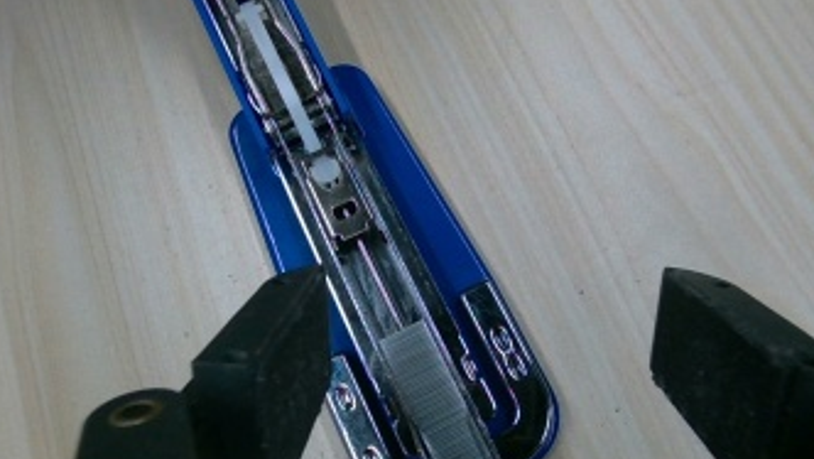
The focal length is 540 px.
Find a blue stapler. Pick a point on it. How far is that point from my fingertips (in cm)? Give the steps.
Where the fingertips would meet: pixel (487, 300), depth: about 11.2 cm
Blue stapler: pixel (440, 398), depth: about 12.6 cm
Forward = object depth - fingertip depth = 12.6 - 11.2 = 1.4 cm
Right of the fingertips: about -1.0 cm
Down from the fingertips: about 2.4 cm
Straight-line distance = sqrt(forward^2 + right^2 + down^2) = sqrt(1.4^2 + (-1.0)^2 + 2.4^2) = 3.0 cm
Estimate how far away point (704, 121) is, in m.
0.17
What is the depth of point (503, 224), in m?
0.17
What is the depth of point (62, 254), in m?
0.17
